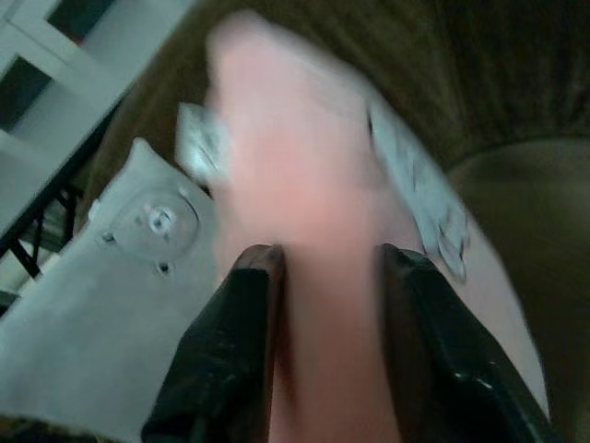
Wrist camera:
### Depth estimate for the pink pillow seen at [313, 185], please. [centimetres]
11.6

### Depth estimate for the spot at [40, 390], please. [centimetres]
31.9

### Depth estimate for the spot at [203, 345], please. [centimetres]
6.3

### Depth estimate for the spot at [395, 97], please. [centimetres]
48.7

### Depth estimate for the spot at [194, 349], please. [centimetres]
6.2

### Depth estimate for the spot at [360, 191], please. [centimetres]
11.7

